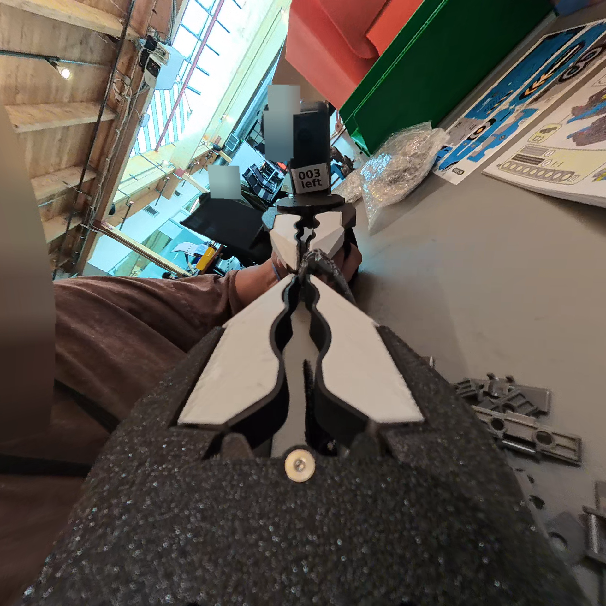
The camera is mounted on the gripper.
Measure the straight-line distance from the green bin at [426, 82] to the spot at [561, 380].
Answer: Best guess: 39.5 cm.
Which lies at the greater depth: the spot at [302, 401] or the spot at [395, 198]?
Answer: Probably the spot at [395, 198].
Guess how far the green bin at [426, 82] is from the lens.
Answer: 33.6 cm from the camera.
Roughly how much farther back than the spot at [297, 363] is the spot at [222, 253]?
Answer: 309.1 cm farther.
Please identify which of the spot at [57, 121] and the spot at [55, 482] is nearest the camera.
Answer: Looks like the spot at [55, 482].
Quick one: depth of the spot at [561, 380]?
Answer: About 12.2 cm.
How long would a straight line from the spot at [395, 198] to the spot at [222, 253] be?
Answer: ~336.4 cm
How long would a straight line from the spot at [302, 401] to the spot at [55, 482] be?
Answer: Roughly 27.0 cm in a straight line.
